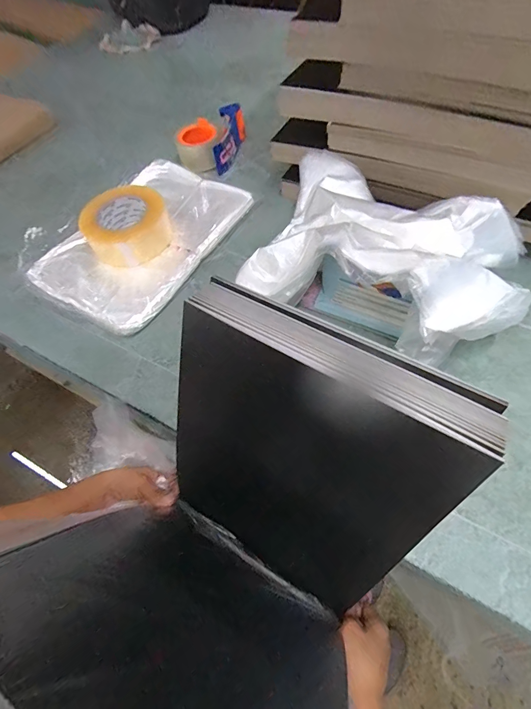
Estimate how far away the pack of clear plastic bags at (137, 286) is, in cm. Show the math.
Edge pixels: (27, 276), (252, 198)
Real size ≈ 39.9 cm
Apparent size = √((252 − 27)² + (276 − 198)²) = 238 px
Focal length ≈ 350 px
Depth = focal length × real size ÷ apparent size = 350 × 39.9 ÷ 238 = 58.7 cm
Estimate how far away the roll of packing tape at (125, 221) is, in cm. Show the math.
Edge pixels: (78, 226), (171, 226)
Real size ≈ 14.9 cm
Apparent size = 171 − 78 = 93 px
Depth = focal length × real size ÷ apparent size = 350 × 14.9 ÷ 93 = 56.1 cm
